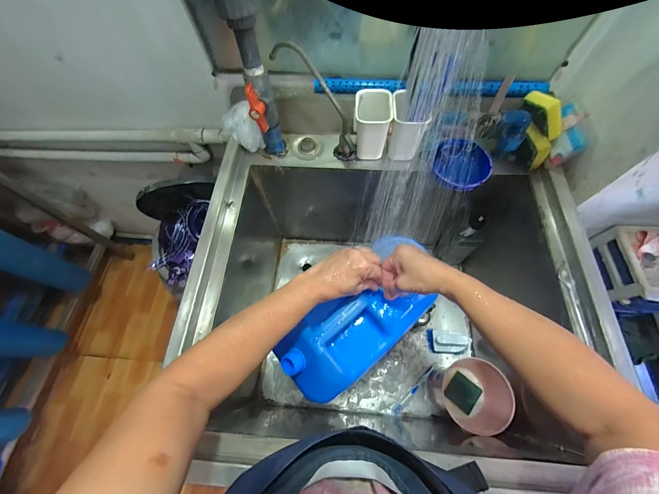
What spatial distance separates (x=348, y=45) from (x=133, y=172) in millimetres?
1234

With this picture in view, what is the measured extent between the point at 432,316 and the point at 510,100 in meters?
0.591

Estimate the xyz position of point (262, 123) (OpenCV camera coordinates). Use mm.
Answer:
(-131, -241, 540)

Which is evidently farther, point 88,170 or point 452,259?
point 88,170

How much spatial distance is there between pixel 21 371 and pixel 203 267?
133.9cm

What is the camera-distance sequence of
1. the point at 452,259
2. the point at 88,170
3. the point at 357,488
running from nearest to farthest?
the point at 357,488 → the point at 452,259 → the point at 88,170

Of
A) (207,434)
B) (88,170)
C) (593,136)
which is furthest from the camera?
(88,170)

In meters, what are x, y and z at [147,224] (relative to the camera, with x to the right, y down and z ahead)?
(-1.023, -0.127, 1.557)

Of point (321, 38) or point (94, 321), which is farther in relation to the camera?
point (94, 321)

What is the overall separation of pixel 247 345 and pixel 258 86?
1.493 ft

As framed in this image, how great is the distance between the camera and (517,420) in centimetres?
60.2

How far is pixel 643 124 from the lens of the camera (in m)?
0.436

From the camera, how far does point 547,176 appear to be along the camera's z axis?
574 mm

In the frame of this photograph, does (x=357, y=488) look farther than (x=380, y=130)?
No

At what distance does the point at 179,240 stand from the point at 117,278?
3.079 ft

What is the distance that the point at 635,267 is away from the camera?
22.43 inches

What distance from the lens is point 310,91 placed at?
24.71 inches

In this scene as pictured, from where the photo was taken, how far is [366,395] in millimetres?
771

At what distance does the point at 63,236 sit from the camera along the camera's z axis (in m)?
1.281

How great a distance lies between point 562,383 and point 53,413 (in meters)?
1.807

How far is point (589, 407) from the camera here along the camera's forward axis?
0.829 ft

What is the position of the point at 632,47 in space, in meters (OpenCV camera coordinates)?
(0.502, -0.331, 0.459)

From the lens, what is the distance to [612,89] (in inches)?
19.32
